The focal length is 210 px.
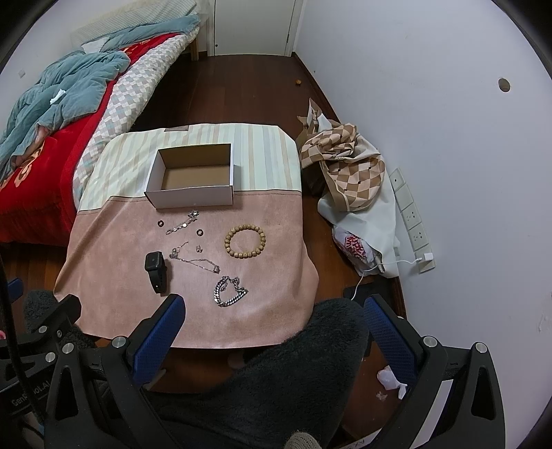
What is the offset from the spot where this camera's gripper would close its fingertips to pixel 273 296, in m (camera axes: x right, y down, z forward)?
(-0.002, 0.076, 0.251)

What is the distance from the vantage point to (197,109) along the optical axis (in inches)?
47.66

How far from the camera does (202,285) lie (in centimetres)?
37.2

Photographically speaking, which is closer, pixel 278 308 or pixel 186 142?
pixel 278 308

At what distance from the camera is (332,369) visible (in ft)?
0.950

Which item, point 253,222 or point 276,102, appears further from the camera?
point 276,102

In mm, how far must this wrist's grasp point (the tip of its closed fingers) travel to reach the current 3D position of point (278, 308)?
263

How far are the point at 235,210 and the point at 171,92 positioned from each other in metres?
1.563

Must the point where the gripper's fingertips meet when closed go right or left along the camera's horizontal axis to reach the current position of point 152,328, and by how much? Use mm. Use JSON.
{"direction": "left", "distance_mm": 53}

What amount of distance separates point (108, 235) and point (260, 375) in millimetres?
429

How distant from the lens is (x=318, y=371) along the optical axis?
289 millimetres

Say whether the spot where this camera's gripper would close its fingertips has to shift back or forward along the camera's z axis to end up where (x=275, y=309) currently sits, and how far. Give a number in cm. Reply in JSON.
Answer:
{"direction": "forward", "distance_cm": 24.2}

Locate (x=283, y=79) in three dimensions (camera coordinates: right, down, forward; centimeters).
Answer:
(7.8, -136.3, 150.9)

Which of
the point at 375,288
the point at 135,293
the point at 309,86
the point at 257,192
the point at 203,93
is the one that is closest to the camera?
the point at 135,293

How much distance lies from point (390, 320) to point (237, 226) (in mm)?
367

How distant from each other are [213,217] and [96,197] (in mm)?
342

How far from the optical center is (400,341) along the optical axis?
2.70 inches

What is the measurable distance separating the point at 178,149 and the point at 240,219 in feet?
0.708

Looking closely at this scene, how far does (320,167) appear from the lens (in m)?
0.831

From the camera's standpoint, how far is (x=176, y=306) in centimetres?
9.5

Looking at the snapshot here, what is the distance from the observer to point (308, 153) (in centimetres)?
80.2

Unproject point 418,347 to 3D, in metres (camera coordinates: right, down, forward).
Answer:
(0.057, 0.044, 0.061)

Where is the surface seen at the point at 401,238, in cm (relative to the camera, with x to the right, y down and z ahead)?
(53.9, 1.8, 79.1)

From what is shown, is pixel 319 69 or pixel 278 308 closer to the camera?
pixel 278 308

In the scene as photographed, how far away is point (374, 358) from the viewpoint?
0.792m

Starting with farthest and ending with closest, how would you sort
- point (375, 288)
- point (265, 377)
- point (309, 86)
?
point (309, 86) → point (375, 288) → point (265, 377)

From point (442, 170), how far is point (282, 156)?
22.08 inches
